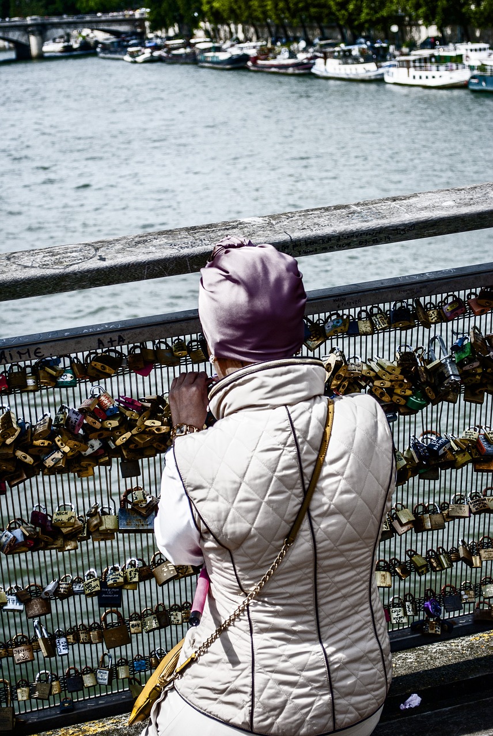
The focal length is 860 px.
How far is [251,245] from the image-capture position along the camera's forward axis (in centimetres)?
138

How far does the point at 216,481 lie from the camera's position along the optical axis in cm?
124

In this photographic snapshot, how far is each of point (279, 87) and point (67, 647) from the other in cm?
4577

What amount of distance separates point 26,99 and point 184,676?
171 ft

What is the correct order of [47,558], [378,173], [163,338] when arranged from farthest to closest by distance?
[378,173], [47,558], [163,338]

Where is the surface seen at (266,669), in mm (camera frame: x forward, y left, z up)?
(1311, -30, -460)

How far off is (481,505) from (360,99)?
38563 mm

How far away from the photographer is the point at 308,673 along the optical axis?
1.32 metres

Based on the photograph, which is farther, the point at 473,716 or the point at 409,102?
the point at 409,102

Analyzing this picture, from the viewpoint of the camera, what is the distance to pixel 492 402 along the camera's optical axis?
92.3 inches

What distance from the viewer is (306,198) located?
78.4ft

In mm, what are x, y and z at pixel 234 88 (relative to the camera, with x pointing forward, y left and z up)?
(47031, 646, 15309)

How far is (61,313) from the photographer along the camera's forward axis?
15438mm

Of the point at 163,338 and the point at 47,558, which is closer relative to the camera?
the point at 163,338

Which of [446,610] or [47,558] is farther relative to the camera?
[47,558]

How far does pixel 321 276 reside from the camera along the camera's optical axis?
661 inches

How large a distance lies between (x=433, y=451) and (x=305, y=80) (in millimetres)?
48124

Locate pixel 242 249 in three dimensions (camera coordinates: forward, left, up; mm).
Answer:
(1328, 7, 183)

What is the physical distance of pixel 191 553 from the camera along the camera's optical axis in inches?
52.6

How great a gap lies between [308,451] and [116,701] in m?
1.41

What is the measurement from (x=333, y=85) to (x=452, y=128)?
49.2ft

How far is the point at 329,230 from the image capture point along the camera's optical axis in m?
1.94

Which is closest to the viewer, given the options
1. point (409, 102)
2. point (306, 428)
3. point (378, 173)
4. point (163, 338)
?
point (306, 428)
